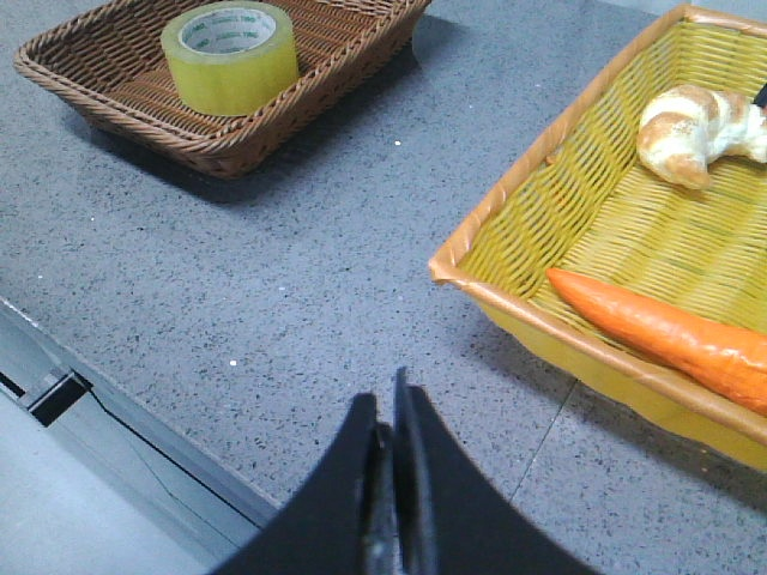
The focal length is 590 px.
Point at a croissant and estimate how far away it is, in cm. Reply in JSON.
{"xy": [690, 125], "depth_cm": 41.7}
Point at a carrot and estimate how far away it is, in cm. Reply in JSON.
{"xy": [723, 356], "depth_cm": 29.5}
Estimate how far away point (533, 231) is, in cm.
36.7
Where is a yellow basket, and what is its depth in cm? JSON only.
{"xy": [579, 206], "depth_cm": 40.8}
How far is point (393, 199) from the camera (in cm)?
45.6
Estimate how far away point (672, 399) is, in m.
0.254
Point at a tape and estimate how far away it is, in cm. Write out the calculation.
Location: (243, 78)
Edge pixels: (169, 67), (295, 48)
Size in pixels = √((295 - 169)² + (67 - 48)²) = 127 px
True size ≈ 10.4 cm
Depth = focal length · true size / size in pixels = 590 · 10.4 / 127 = 48.3 cm
